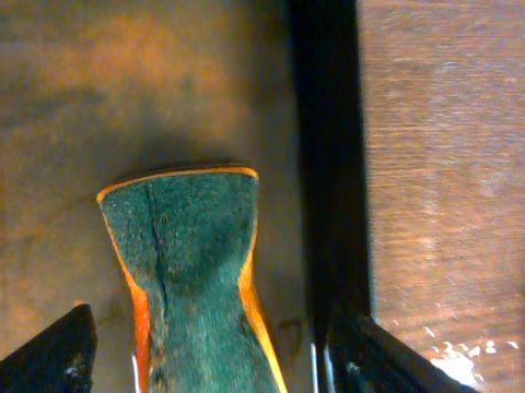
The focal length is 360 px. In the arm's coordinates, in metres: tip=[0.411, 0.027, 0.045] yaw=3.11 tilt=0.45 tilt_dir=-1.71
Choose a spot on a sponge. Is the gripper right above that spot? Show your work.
Sponge: pixel (181, 214)
Where the gripper would land: (207, 297)
Gap right in the image ≈ -0.009 m
Gap up in the image ≈ 0.028 m
Image right, in the arm's axes = (cos(yaw), sin(yaw)) = (cos(3.11), sin(3.11)) = (-1.000, 0.032)
Image up, in the arm's axes = (-sin(yaw), cos(yaw)) = (-0.032, -1.000)
Move = gap right · image right + gap up · image up = -0.009 · (-1.000, 0.032) + 0.028 · (-0.032, -1.000) = (0.008, -0.028) m
Target = tip + move = (0.411, 0.027) + (0.008, -0.028) = (0.419, -0.001) m
Distance to move = √(0.008² + (-0.028)²) = 0.029 m
Lined up (within 0.02 m)? 0.029 ≥ 0.02, so no
